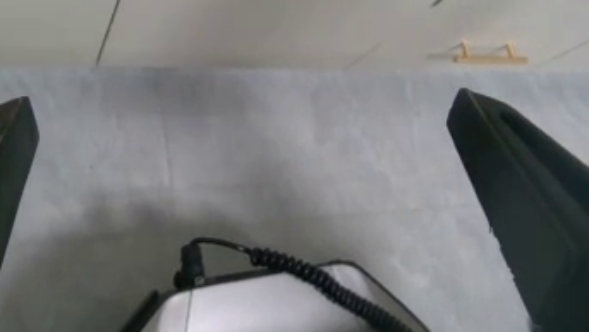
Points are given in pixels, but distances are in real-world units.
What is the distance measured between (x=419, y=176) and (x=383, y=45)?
30.0 centimetres

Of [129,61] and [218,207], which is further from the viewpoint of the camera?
[218,207]

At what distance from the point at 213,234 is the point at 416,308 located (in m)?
0.379

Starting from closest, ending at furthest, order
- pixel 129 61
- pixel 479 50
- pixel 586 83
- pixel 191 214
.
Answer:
pixel 129 61
pixel 191 214
pixel 479 50
pixel 586 83

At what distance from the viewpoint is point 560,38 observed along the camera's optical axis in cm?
98.4

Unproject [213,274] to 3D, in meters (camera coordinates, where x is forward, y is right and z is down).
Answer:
(0.624, -0.092, 0.123)

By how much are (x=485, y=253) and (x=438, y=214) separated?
0.117 m

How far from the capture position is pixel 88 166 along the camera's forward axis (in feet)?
2.607

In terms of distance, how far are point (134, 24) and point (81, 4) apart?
0.274 ft

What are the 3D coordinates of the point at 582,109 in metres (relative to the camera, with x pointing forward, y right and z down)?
(1.344, 0.638, -0.128)

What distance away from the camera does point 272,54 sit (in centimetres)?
82.0

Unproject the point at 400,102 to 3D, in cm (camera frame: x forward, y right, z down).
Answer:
(110.7, 19.9, -12.1)

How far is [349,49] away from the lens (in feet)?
2.828

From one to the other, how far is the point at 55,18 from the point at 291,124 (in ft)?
1.572

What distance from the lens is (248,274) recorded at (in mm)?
619

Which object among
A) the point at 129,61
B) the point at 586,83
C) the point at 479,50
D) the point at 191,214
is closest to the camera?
the point at 129,61

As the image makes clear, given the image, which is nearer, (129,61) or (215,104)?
(129,61)

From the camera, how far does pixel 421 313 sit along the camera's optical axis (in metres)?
0.996

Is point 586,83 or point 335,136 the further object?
point 586,83

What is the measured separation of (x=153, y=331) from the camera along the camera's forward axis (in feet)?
1.818

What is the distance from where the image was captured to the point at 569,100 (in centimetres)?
133.5

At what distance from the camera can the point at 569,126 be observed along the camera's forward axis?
1.309m

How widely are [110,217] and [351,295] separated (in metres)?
0.361
